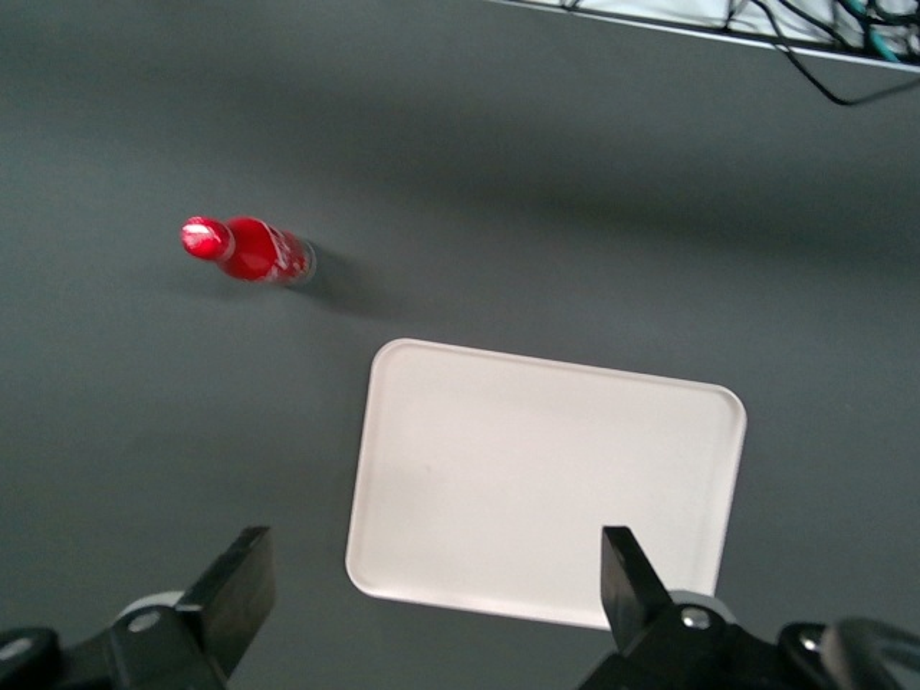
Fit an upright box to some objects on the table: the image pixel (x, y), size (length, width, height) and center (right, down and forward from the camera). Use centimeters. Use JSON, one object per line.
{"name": "red bottle", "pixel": [243, 247], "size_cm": [5.4, 4.6, 17.0], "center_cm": [-16.6, -7.7, 46.9]}

